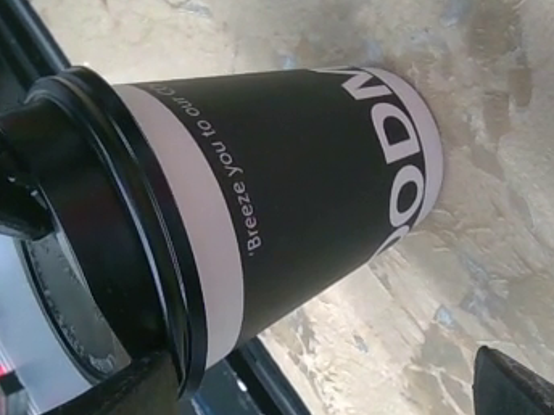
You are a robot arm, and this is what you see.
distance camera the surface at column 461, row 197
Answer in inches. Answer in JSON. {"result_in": 8.3}
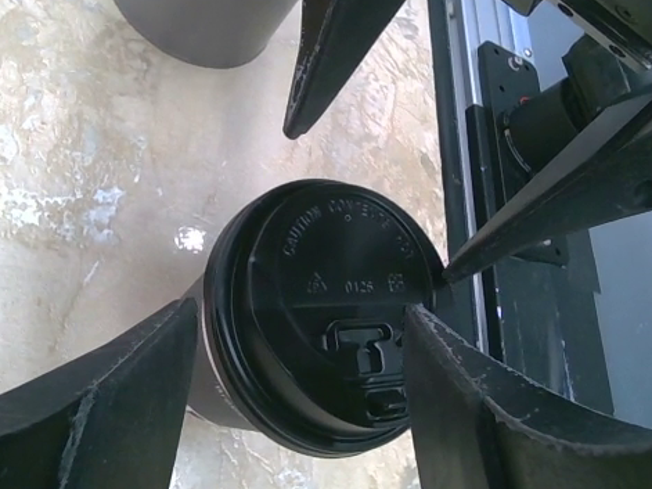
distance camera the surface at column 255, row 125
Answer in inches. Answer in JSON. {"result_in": 12.7}
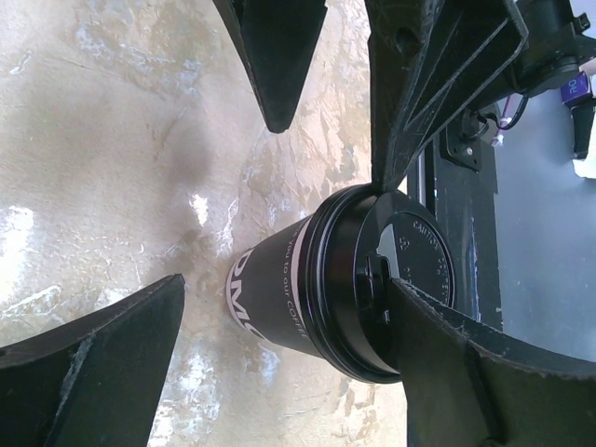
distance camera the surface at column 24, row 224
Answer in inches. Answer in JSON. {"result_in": 7.1}
